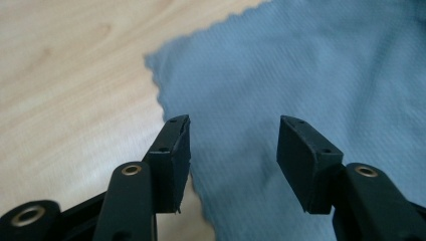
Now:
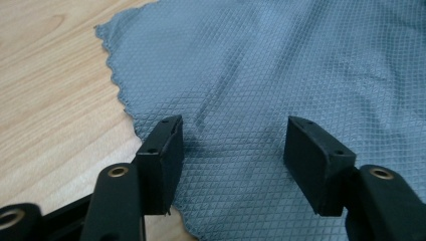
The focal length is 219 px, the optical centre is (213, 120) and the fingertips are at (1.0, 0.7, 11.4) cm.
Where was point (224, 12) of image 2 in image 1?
[279, 48]
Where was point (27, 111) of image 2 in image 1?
[77, 125]
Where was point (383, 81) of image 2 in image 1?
out of view
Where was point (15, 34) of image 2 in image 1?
[64, 43]
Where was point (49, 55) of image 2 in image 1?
[97, 66]
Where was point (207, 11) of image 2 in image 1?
[261, 45]
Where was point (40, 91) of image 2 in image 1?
[89, 104]
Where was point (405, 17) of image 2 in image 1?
out of view
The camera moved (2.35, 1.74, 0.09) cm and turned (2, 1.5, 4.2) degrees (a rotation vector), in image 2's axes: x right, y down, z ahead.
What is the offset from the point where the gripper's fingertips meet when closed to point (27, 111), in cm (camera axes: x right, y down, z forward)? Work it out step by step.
Match in image 1: (77, 125)
Lens distortion: small
With the camera's turn undone = (77, 125) rotated by (-2, -1.5, -4.2) degrees = (70, 143)
Parallax in x = 70 − 27 = 43 px
Pixels from centre = 70 − 213 = -143 px
Depth = (focal length × move right − pixels from centre × move ahead) ÷ parallax = (219 × 2.35 − (-143) × 0.09) ÷ 43 = (514.65 − (-12.87)) ÷ 43 = 527.52 ÷ 43 = 12.3 cm
Right of the camera ≈ -10.6 cm
Down from the camera ≈ -0.5 cm
Offset = (right, down, depth) − fingertips = (-10.6, -0.5, 12.3) − (1.0, 0.7, 11.4) = (-11.6, -1.2, 0.9) cm
Between the fingers? no
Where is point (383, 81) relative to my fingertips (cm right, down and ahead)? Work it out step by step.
Match in image 1: out of view, so can't triangulate
Depth by eye ≈ 12.7 cm
Right of the camera = (x − centre x) × depth ÷ focal length = (383 − 213) × 12.7 ÷ 219 = 9.9 cm
Down from the camera = (y − centre y) × depth ÷ focal length = (81 − 120) × 12.7 ÷ 219 = -2.3 cm
Offset = (right, down, depth) − fingertips = (9.9, -2.3, 12.7) − (1.0, 0.7, 11.4) = (8.9, -3.0, 1.3) cm
Between the fingers? no
